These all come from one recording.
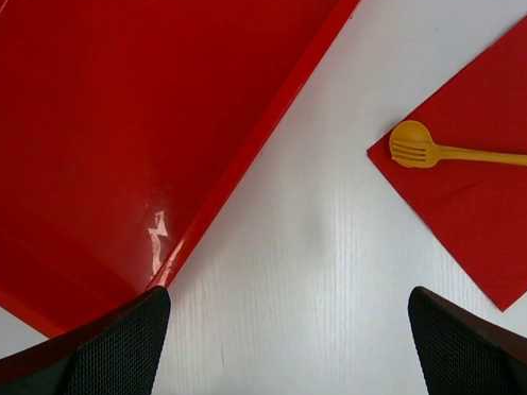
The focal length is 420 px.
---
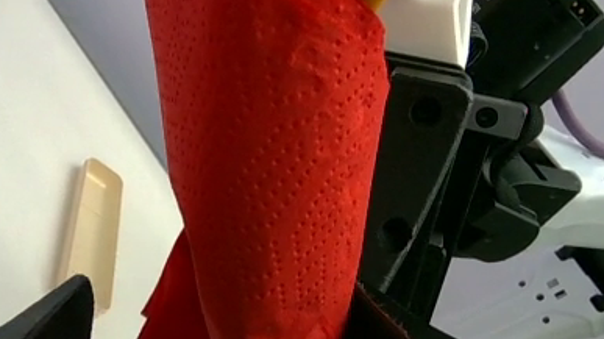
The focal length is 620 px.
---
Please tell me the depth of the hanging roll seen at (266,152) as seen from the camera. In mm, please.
Its depth is about 79 millimetres.
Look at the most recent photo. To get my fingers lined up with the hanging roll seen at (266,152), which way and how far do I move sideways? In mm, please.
Looks like 8 millimetres right.
